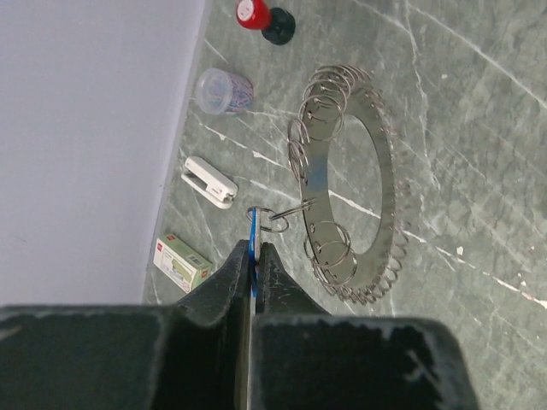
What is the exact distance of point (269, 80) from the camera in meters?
0.456

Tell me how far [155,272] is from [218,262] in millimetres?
186

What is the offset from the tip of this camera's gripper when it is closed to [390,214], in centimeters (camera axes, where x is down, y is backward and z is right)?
(-1.0, -23.3, 13.3)

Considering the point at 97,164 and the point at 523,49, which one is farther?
the point at 97,164

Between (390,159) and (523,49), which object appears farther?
(390,159)

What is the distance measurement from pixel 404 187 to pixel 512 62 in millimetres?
148

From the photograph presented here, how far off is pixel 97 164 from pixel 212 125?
0.189 metres

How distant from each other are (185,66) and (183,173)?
0.178m

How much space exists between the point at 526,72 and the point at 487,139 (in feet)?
0.209

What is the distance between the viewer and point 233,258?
0.117 meters

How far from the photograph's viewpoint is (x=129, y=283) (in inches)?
27.06

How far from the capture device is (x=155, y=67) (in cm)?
51.9

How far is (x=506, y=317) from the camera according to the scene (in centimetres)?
32.7

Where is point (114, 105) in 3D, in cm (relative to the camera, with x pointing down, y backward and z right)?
(-15.2, -49.6, -23.7)

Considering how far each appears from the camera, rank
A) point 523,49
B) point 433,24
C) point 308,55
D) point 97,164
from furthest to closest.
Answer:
point 97,164 > point 308,55 > point 433,24 > point 523,49

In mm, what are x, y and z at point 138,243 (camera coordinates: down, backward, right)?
(72, -658, -266)

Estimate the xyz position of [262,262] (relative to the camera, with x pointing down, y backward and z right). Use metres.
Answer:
(0.019, -0.116, -0.003)

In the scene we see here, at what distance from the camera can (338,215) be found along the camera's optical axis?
1.378 ft

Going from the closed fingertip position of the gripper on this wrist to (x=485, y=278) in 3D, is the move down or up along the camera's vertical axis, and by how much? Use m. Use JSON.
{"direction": "down", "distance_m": 0.053}

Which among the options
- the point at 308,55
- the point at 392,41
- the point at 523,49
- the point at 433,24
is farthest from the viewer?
the point at 308,55

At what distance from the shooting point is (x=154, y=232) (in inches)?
26.22

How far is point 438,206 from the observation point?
1.154 feet

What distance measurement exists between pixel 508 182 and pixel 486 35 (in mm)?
139

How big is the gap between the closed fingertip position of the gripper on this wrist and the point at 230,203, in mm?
367

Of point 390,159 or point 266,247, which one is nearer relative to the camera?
point 266,247

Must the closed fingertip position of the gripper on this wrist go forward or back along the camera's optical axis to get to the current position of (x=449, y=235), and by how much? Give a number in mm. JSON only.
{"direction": "forward", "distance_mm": 198}

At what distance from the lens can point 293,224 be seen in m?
0.461
